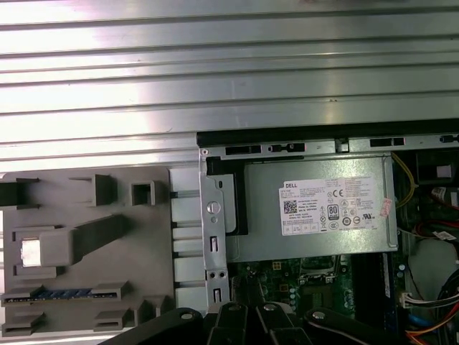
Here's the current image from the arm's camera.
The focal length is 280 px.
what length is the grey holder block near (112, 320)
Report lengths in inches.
1.6 in
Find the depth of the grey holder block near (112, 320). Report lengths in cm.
34.4 cm
